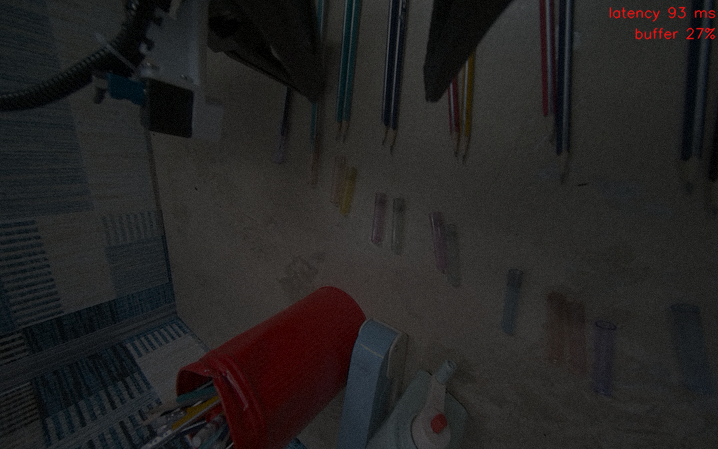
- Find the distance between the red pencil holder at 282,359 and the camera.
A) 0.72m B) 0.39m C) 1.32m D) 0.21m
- D
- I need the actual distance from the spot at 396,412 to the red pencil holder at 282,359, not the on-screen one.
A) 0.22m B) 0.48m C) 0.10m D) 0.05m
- C
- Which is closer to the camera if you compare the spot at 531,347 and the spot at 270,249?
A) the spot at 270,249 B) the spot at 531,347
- B
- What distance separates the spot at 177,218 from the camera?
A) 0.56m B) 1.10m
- A
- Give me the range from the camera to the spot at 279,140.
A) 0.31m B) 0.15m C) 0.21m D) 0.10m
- A
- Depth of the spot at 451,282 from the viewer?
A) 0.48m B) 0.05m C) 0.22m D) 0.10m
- C
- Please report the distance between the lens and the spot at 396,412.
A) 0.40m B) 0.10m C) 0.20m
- C
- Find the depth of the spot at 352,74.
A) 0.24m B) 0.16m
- A
